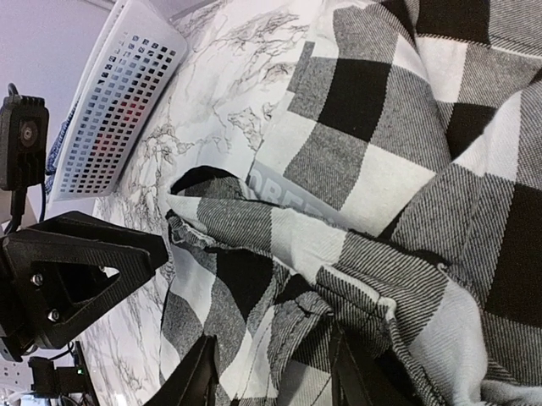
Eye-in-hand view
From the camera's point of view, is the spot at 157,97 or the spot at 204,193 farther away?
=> The spot at 157,97.
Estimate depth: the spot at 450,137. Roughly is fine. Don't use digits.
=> Eleven centimetres.
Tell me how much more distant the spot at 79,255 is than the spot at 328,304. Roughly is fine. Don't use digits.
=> Two centimetres.
